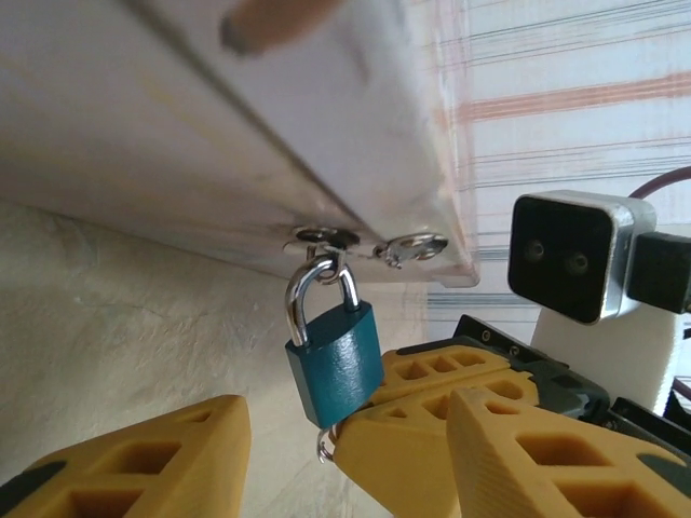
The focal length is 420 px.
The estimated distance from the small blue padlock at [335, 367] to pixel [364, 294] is 222 millimeters.
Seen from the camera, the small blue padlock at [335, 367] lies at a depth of 96 millimeters.
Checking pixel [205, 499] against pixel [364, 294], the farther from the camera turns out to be pixel [364, 294].
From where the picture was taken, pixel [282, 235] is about 110 millimeters away.
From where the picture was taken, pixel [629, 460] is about 61 millimeters away.
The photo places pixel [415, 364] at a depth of 145 millimeters.
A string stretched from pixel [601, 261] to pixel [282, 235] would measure 106 millimeters.
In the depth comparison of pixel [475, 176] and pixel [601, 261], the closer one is pixel [601, 261].
